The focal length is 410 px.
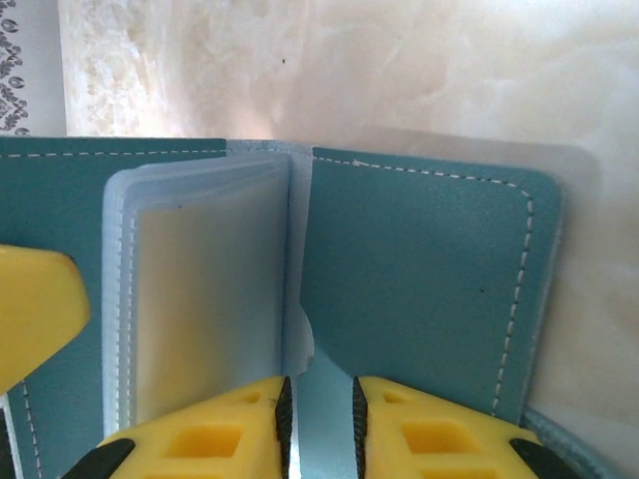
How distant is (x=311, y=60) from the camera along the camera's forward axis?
0.11 metres

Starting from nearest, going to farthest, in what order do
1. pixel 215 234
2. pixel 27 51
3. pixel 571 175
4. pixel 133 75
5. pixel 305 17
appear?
1. pixel 571 175
2. pixel 215 234
3. pixel 305 17
4. pixel 133 75
5. pixel 27 51

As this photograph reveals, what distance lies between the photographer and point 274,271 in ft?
0.35

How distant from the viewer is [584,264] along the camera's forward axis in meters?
0.06

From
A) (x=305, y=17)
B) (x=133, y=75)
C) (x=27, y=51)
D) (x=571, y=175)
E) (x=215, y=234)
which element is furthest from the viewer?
(x=27, y=51)

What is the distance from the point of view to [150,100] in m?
0.22

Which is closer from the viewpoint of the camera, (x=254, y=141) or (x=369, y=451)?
(x=369, y=451)

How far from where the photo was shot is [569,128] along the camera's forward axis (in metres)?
0.06

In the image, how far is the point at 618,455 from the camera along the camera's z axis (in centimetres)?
6.1

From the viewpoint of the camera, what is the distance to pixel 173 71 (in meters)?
0.19

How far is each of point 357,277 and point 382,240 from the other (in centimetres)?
1.2

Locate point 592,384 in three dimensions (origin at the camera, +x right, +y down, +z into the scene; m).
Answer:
(0.043, 0.023, 0.063)

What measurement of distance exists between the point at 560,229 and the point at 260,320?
0.229 feet

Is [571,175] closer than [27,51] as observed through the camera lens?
Yes

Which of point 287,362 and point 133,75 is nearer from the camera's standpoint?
point 287,362

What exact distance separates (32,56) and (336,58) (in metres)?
0.53

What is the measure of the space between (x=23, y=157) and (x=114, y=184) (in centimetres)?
2.0

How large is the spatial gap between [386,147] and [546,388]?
0.185 ft

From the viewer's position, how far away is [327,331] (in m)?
0.10

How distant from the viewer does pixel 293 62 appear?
4.51 inches

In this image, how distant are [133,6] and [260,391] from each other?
233 millimetres

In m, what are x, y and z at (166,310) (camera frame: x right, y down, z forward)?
(-0.028, 0.013, 0.075)

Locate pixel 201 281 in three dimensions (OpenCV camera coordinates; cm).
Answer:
(-2.4, 0.8, 8.1)
